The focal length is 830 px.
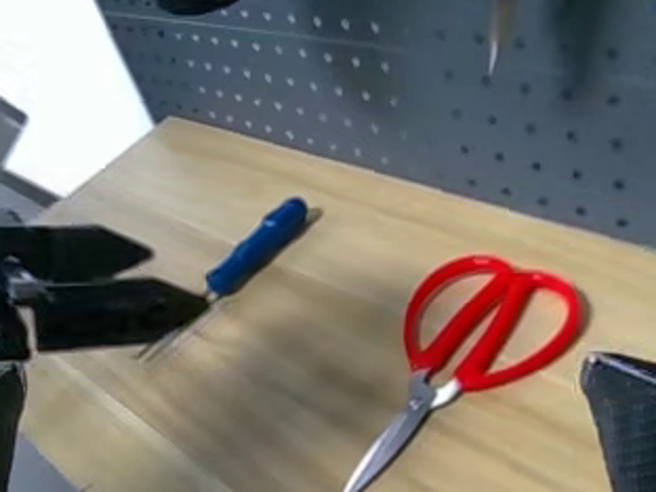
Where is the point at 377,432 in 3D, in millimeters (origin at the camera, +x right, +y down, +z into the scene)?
(24, 94, 415)

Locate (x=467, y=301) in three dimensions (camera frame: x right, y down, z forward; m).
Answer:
(0.073, 0.031, 0.449)

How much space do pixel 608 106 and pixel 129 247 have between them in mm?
238

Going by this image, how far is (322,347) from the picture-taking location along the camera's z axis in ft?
1.56

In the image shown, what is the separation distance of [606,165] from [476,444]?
0.16m

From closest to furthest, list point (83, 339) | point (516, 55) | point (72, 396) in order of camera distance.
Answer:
point (83, 339) < point (516, 55) < point (72, 396)

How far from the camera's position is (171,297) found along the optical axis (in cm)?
37.3

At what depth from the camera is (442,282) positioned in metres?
0.47

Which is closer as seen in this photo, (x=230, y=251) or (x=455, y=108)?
(x=455, y=108)

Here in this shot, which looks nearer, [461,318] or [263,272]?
[461,318]

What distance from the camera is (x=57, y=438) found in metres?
0.48

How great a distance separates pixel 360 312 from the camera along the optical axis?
0.49 meters

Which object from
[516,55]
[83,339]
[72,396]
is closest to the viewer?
[83,339]

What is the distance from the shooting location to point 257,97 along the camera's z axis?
632 mm

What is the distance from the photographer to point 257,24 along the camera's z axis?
57.1cm

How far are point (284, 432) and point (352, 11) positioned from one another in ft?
0.80

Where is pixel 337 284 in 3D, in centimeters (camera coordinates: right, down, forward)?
(0.5, 2.5, 51.3)

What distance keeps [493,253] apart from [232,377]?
0.17 meters

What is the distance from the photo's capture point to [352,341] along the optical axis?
471 millimetres

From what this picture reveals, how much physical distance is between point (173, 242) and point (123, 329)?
0.25 meters

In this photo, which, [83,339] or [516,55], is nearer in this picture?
[83,339]

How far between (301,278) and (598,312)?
180 mm

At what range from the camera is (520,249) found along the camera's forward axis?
48.9cm
